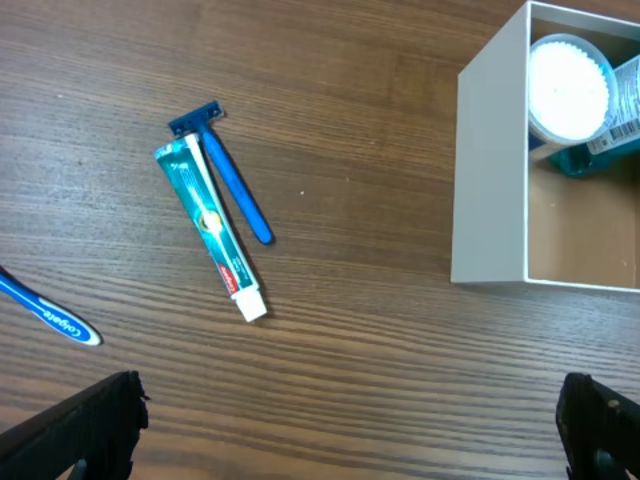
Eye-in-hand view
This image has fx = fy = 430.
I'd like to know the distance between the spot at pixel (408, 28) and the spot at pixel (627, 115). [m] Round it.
0.19 meters.
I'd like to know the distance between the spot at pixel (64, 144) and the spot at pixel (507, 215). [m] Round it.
0.31 meters.
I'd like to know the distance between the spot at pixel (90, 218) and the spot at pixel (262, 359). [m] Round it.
0.16 meters.
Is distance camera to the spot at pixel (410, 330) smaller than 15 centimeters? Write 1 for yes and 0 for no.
0
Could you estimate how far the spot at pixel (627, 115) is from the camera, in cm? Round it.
29 centimeters.
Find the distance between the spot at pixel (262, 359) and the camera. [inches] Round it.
13 inches.
